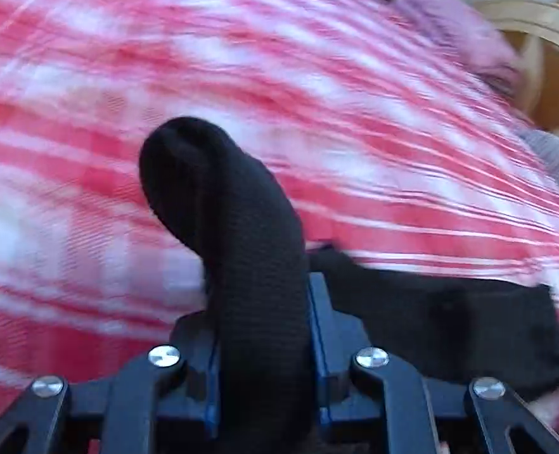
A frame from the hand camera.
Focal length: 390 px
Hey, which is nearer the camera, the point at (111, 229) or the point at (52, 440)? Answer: point at (52, 440)
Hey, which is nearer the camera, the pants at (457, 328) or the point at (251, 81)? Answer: pants at (457, 328)
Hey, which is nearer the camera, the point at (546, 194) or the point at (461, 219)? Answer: point at (461, 219)
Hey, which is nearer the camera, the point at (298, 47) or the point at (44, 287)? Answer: point at (44, 287)
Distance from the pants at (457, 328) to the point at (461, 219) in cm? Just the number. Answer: 20.4
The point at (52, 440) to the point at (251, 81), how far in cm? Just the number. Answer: 43.9
